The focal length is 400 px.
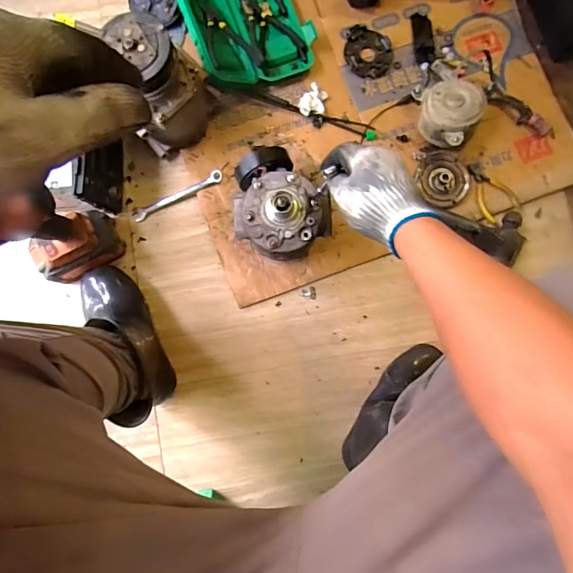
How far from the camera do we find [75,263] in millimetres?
629

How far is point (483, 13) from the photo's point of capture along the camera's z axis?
77.1 cm

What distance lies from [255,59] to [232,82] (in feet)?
0.257

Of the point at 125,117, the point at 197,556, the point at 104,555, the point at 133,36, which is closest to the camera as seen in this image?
the point at 125,117

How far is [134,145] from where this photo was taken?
0.733m

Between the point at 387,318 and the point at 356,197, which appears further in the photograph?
the point at 387,318

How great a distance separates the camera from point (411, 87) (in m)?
0.743

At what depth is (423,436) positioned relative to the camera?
1.096ft

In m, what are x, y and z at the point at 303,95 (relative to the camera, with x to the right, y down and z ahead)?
(0.031, -0.351, 0.731)

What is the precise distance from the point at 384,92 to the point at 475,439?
2.140 ft

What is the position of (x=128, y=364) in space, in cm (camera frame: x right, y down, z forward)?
(-19.4, 9.6, 48.8)

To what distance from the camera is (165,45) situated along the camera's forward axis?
54.0 centimetres

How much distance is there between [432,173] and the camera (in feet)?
2.331

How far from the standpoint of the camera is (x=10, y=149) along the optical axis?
6.31 inches

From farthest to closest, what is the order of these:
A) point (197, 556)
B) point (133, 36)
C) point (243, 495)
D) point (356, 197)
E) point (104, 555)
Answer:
point (243, 495) > point (133, 36) > point (356, 197) > point (197, 556) > point (104, 555)

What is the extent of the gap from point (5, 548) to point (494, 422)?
30.3 centimetres

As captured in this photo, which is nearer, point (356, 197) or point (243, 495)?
point (356, 197)

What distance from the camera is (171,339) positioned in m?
0.684

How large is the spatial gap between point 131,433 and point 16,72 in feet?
2.088

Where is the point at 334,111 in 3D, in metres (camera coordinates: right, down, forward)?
(0.089, -0.324, 0.736)

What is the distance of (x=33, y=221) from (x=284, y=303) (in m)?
0.393

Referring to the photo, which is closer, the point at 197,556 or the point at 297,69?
the point at 197,556

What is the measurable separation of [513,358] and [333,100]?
626mm
